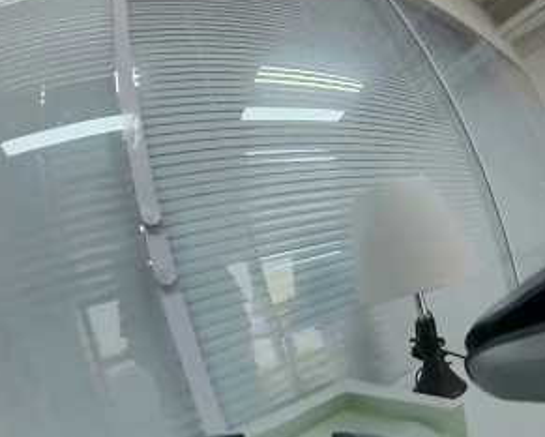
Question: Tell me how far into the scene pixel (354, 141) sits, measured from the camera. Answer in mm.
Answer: Depth: 638 mm.

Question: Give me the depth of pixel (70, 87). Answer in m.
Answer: The camera is 0.464 m from pixel (70, 87).

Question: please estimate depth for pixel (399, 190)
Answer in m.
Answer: It's about 0.360 m away.

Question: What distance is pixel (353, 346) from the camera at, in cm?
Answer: Depth: 47.5 cm.

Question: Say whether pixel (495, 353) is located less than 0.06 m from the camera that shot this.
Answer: no

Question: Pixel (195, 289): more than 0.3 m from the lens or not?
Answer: yes

